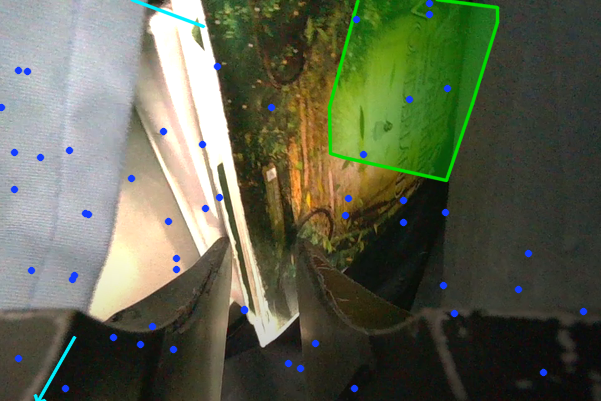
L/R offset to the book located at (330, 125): 27 millimeters to the right.
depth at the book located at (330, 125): 146 millimeters.
